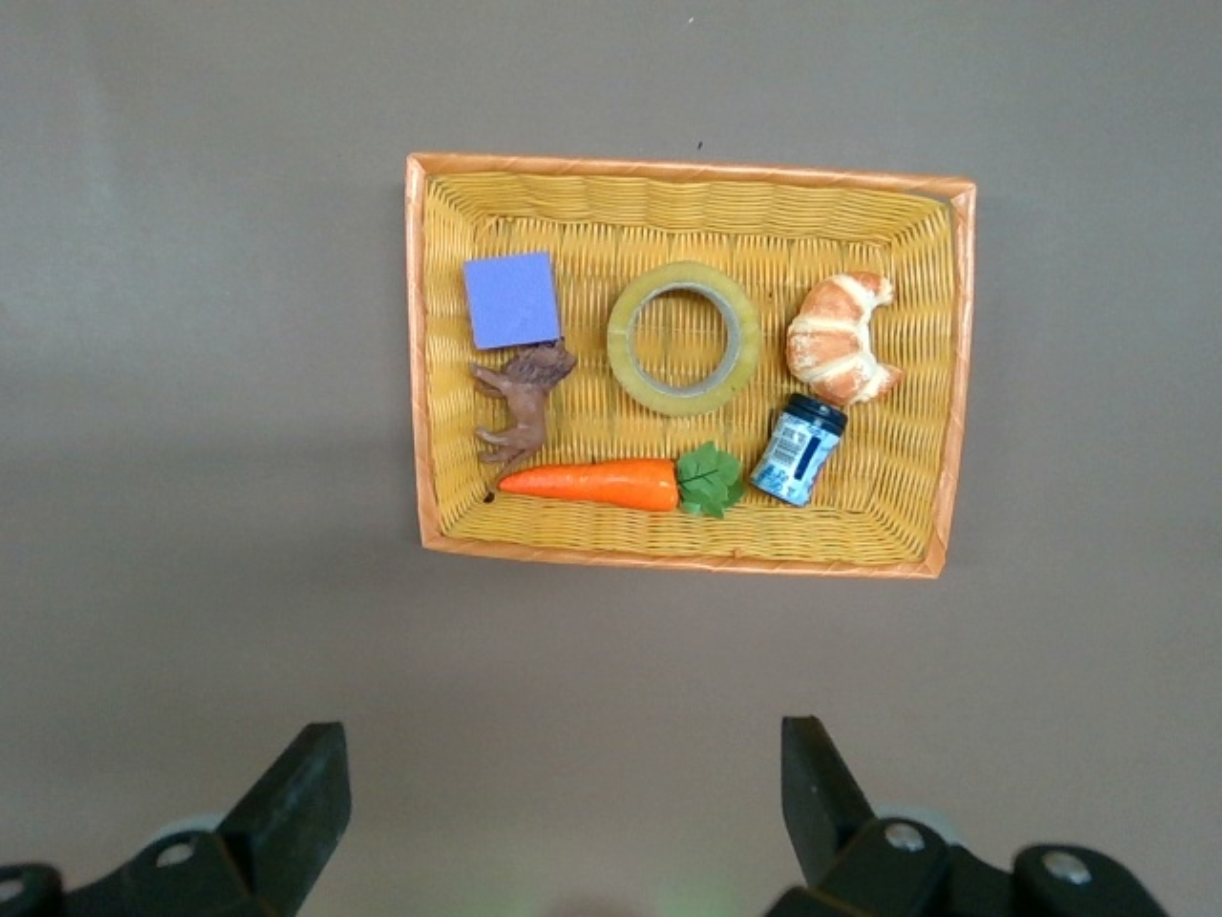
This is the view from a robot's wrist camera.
I need the width of the tape at pixel (x=625, y=342). Answer in mm. Roughly is fine. -> 112 mm
Estimate the camera's range to the yellow tray at pixel (x=688, y=170). Answer in mm. Roughly is fine. -> 499 mm
